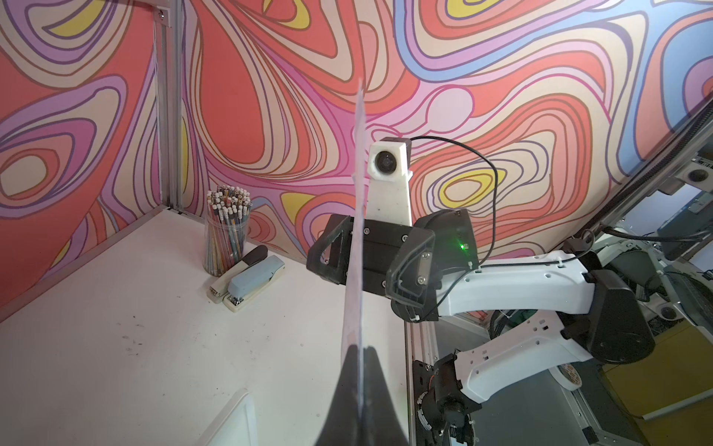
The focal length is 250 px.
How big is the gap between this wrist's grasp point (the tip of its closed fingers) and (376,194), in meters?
0.183

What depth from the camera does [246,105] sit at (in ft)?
1.848

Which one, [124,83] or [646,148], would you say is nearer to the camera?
[124,83]

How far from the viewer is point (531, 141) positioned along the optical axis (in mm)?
530

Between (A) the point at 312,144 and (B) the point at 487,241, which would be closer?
(A) the point at 312,144

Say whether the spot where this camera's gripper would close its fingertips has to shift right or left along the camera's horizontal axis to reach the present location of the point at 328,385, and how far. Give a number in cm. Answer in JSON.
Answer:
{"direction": "left", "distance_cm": 5.9}

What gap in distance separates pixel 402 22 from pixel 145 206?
0.723 m

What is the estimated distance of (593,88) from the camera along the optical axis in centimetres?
47.3

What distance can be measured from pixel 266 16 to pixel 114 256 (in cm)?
55.2

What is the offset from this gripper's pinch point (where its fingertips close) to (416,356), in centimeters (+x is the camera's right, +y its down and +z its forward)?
(14.4, 26.9, 52.4)

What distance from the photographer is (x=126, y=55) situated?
1.504 feet

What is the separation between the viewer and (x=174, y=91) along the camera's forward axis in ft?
1.807

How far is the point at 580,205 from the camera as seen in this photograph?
1.947 feet

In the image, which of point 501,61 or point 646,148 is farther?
point 646,148

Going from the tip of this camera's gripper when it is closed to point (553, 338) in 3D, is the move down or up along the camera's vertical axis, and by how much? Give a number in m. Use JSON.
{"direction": "down", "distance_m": 0.111}

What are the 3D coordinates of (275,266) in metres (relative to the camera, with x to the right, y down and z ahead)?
(-0.200, 0.106, 0.605)

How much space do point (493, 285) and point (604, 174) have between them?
18.00 inches

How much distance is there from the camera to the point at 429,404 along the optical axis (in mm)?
488

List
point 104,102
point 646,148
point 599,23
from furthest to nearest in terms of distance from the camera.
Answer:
point 646,148 → point 104,102 → point 599,23

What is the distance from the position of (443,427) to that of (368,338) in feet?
0.710

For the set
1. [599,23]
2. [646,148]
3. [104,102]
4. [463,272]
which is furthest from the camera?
[646,148]

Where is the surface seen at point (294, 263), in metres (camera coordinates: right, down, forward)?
(-0.176, 0.114, 0.692)

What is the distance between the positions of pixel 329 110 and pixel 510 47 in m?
0.360

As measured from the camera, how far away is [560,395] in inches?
27.91

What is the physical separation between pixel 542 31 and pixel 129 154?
0.849 m

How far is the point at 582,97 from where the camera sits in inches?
18.95

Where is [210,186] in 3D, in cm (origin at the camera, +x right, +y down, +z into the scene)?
(-40.6, -8.5, 68.2)
